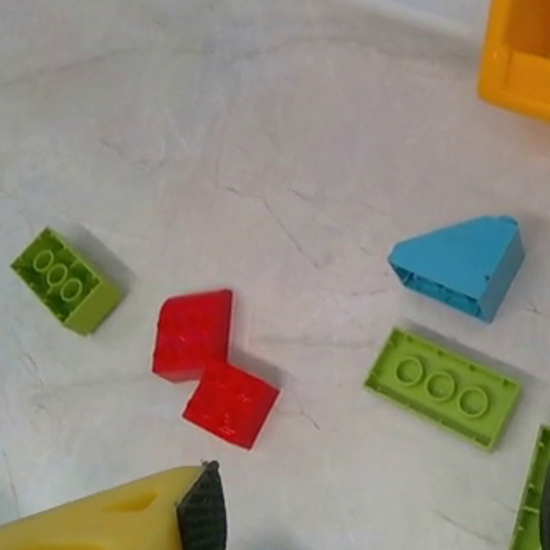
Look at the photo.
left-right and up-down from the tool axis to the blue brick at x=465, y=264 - Right 39 mm / down 65 mm
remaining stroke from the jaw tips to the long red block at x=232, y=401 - 180 mm
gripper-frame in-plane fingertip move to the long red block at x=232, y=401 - Left 67 mm / down 130 mm
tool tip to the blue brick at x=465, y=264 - 207 mm
